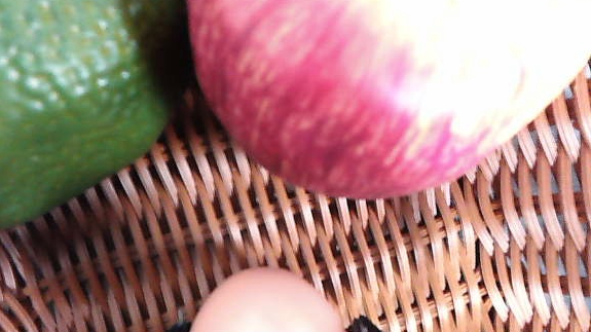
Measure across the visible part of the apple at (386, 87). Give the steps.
Real size: about 5.9 cm
Endpoints: (201, 87), (563, 87)
Size in the image = 563 - 201 = 362 px
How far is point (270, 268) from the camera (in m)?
0.116
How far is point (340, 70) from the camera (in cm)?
6.2
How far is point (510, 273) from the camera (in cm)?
13.2
